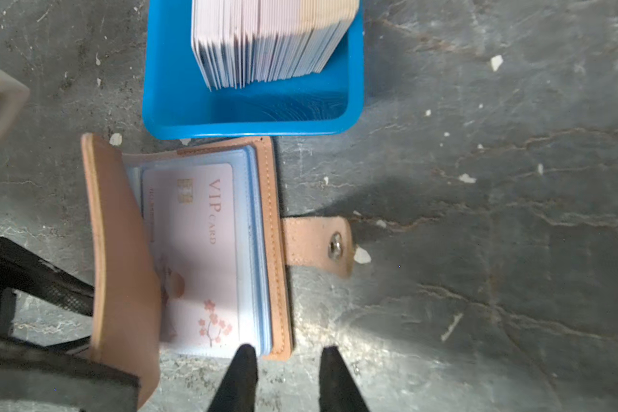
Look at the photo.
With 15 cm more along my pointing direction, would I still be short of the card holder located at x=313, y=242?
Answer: no
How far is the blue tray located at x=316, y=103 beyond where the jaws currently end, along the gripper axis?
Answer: 98 mm
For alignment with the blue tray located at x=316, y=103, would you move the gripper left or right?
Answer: right
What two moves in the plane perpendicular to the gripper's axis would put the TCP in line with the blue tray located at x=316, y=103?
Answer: 11 mm right, 45 mm up
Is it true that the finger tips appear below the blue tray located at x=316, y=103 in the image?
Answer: yes
